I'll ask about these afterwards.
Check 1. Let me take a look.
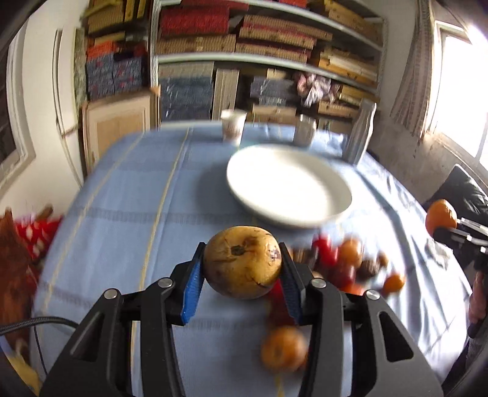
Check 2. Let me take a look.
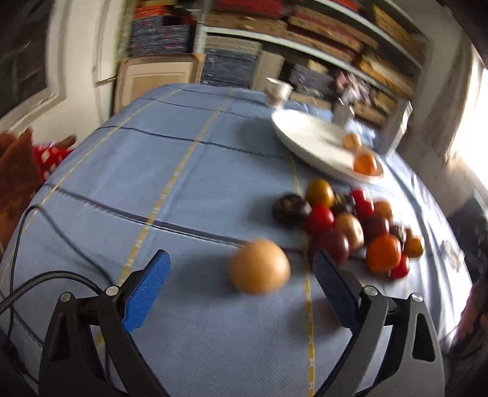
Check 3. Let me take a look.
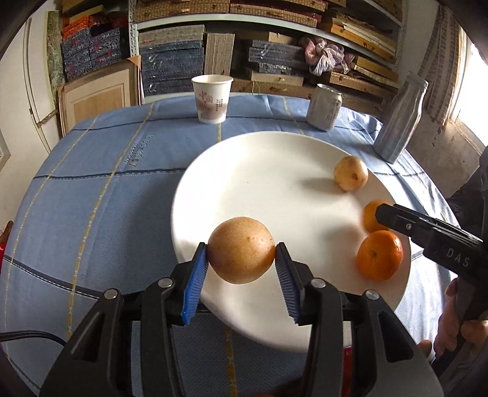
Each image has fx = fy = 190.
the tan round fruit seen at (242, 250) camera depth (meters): 0.10
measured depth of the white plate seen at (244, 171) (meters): 0.22
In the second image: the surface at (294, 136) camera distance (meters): 0.36
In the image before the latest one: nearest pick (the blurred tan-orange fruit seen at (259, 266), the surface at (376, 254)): blurred tan-orange fruit seen at (259, 266)
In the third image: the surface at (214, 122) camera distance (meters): 0.32
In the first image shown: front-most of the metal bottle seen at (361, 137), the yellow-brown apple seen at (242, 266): yellow-brown apple
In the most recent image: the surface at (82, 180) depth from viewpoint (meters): 0.21
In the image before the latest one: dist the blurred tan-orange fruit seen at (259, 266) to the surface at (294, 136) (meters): 0.31
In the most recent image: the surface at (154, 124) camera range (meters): 0.31
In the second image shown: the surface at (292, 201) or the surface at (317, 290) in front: surface at (317, 290)
